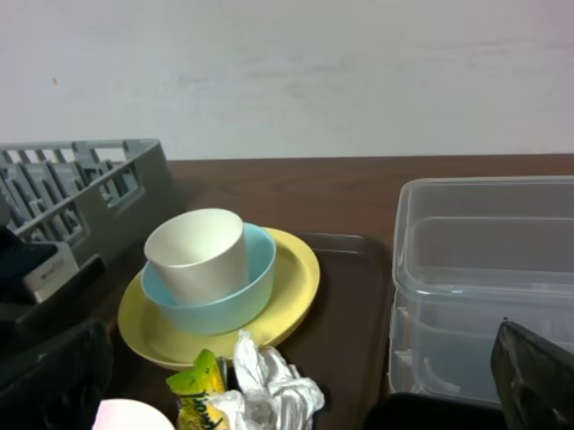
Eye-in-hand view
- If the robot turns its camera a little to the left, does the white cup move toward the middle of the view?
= yes
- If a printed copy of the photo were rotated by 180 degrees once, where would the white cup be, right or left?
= right
